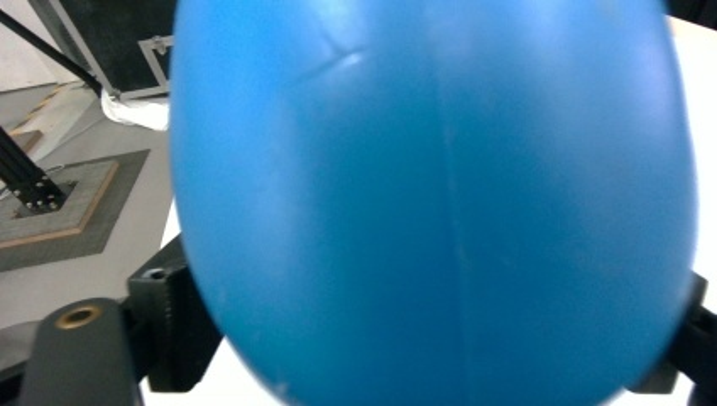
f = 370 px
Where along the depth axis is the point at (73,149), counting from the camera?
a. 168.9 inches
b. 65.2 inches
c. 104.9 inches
b.
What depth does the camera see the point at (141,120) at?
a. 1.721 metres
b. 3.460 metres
a.
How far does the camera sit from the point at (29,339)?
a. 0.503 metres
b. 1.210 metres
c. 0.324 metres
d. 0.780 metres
c.
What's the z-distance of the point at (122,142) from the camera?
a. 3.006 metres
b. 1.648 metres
b.
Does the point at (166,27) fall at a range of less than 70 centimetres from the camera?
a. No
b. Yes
a.
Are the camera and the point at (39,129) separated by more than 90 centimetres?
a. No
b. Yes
b.
